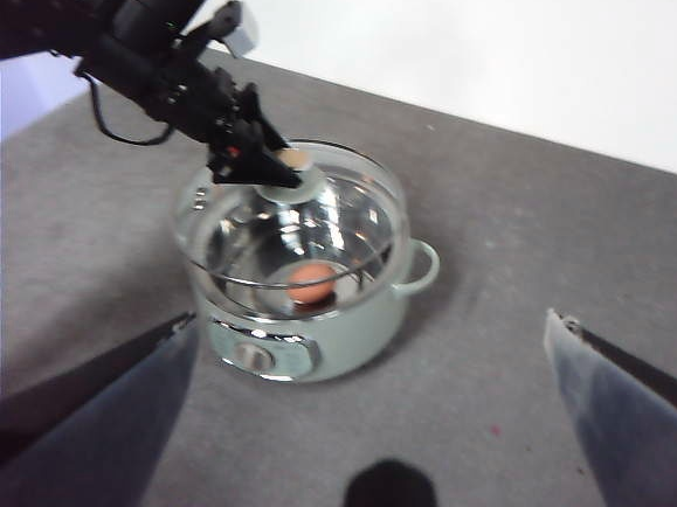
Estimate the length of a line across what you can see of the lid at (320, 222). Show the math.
Real span ≈ 23.8 cm
Edges: (193, 263), (403, 197)
Span in the image = √((403 − 193)² + (263 − 197)²) = 220 px
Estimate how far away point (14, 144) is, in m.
0.888
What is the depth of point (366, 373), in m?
0.602
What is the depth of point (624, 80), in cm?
79.0
